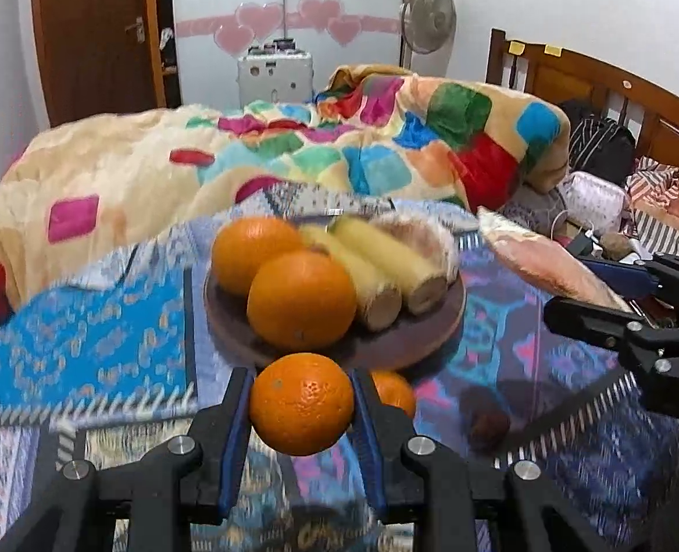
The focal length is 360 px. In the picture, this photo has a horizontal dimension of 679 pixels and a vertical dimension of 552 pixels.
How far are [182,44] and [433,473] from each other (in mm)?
2113

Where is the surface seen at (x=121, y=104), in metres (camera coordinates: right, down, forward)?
(-1.486, -1.224, 1.950)

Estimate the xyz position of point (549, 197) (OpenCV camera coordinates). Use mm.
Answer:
(502, -187, 729)

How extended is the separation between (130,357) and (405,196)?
1.565 feet

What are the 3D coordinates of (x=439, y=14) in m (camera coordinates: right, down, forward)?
(0.545, -1.318, 1.408)

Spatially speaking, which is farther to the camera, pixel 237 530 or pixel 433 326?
pixel 433 326

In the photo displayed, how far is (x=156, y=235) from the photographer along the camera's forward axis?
44.2 centimetres

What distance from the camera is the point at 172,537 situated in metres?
0.043

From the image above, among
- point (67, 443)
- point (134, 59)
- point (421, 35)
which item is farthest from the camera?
point (134, 59)

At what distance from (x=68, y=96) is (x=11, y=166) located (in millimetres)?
2018

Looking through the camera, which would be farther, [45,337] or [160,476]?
[45,337]

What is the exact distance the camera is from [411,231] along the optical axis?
29.1 centimetres

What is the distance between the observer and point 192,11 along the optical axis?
4.624 feet

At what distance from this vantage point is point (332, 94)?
109.4 cm

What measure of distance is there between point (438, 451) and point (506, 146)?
2.175 feet

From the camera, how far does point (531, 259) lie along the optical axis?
0.140 m

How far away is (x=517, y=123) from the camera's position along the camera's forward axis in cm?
58.1

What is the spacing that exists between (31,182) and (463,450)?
2.414 ft

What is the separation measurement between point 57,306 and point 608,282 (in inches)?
16.63

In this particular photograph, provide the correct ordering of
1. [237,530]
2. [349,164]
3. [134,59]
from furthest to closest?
[134,59] > [349,164] > [237,530]

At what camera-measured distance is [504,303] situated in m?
0.277

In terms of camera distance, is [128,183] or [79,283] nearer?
[79,283]

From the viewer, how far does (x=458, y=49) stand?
1602mm
